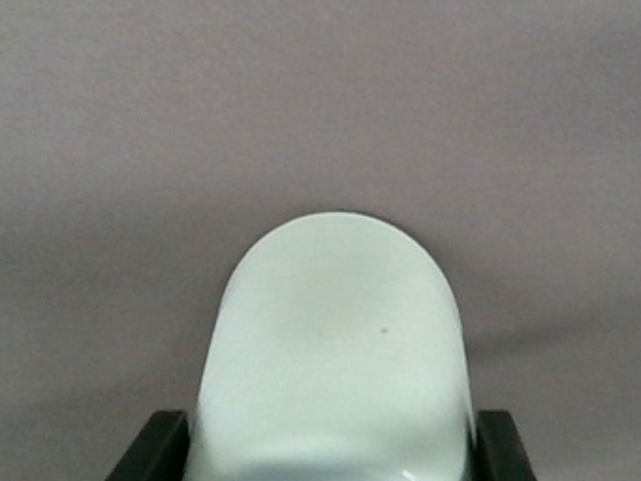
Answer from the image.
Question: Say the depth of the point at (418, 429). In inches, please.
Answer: 5.1 inches

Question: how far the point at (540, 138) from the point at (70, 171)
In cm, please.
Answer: 12.2 centimetres

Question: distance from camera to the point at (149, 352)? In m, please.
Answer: 0.209 metres

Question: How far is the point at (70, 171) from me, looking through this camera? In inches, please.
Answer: 7.5 inches

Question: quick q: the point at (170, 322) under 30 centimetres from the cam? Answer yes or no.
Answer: yes

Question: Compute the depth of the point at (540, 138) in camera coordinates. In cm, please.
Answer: 18.4 centimetres

